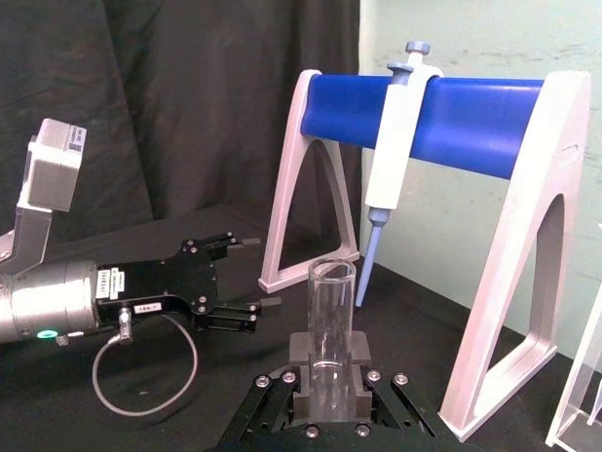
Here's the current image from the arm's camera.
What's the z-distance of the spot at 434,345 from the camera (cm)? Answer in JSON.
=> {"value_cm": 41.0}
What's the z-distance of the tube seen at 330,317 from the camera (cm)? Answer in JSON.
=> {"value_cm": 14.1}
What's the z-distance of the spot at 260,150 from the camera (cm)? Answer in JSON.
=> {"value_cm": 82.3}
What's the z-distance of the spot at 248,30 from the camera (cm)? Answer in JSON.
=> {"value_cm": 72.6}
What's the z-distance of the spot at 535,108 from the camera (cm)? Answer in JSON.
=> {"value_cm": 24.8}
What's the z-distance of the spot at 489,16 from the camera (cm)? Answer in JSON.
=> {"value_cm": 63.1}
